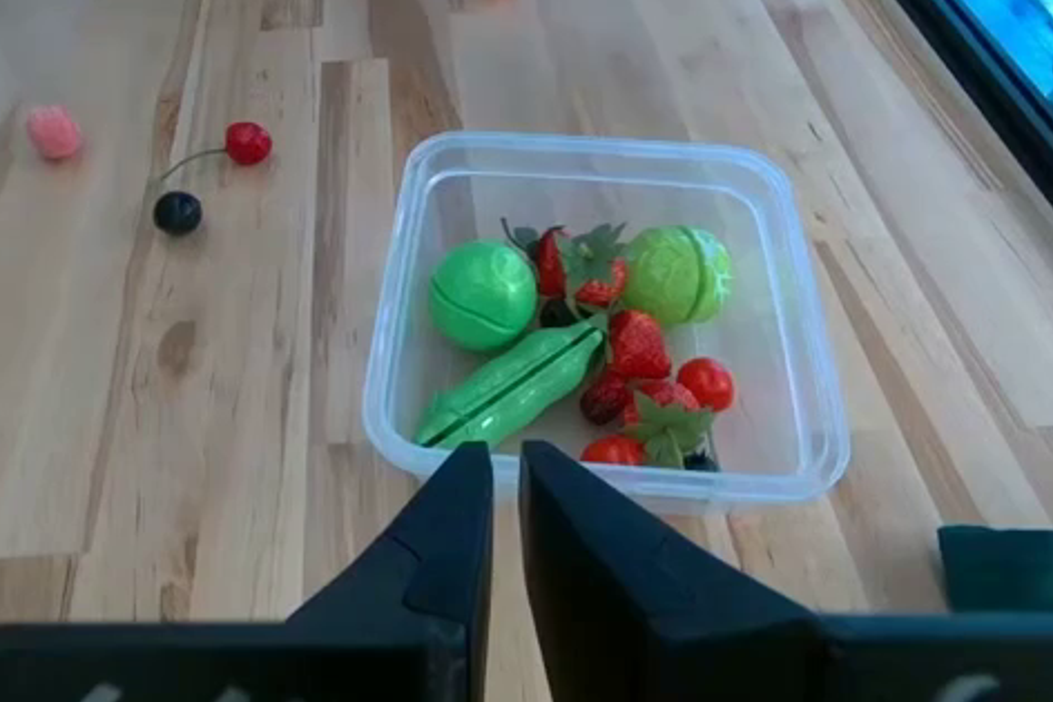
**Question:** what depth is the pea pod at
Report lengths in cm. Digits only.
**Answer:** 34.1

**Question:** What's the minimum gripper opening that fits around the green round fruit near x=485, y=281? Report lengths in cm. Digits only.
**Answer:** 5.3

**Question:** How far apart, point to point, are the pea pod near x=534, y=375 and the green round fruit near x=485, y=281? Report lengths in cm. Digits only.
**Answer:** 5.5

